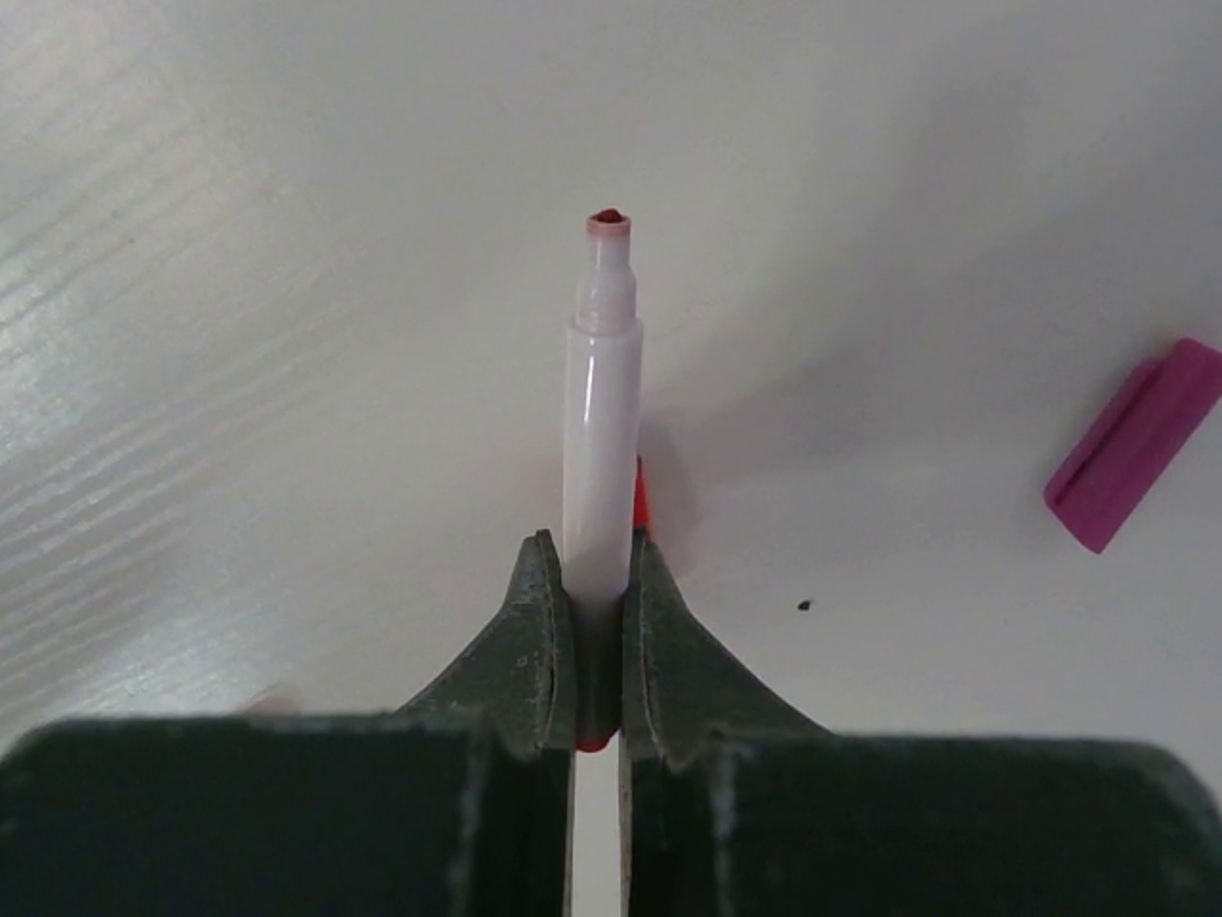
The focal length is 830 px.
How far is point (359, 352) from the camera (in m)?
0.15
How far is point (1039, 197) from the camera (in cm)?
13.8
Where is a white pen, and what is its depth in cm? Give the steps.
Position in the image: (606, 329)
Edge pixels: (587, 750), (610, 211)
Apparent span = sqrt((610 - 587)^2 + (750 - 211)^2) = 539 px
True span: about 5.9 cm
Distance from the camera = focal length * true span / apparent span = 830 * 5.9 / 539 = 9.1 cm
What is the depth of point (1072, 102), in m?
0.13
